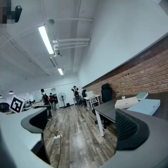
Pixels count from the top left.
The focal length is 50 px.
Estimate the camera's range to the spot at [81, 105]. [metres] A rough figure will do. Return JSON. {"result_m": 4.0}
Estimate the camera's range to the spot at [60, 117]. [metres] A rough figure will do. Return JSON. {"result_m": 2.5}
Estimate the camera's range to the spot at [69, 35]. [metres] A rough figure will do. Return JSON. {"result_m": 1.6}
Estimate the camera's range to the spot at [60, 96]. [metres] A rough figure will do. Return JSON. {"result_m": 4.6}
Estimate the camera's range to the spot at [92, 95]. [metres] A rough figure will do. Return JSON. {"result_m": 2.2}
Estimate the camera's range to the spot at [65, 106]. [metres] A rough figure will do. Return JSON. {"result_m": 4.5}
Roughly how far is the spot at [60, 117] from the spot at [81, 105] in the actual scene in metres? A rough figure will do. Return JSON. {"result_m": 1.8}
Depth estimate for the spot at [65, 121], please. [metres] A rough figure will do. Return JSON. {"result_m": 2.0}
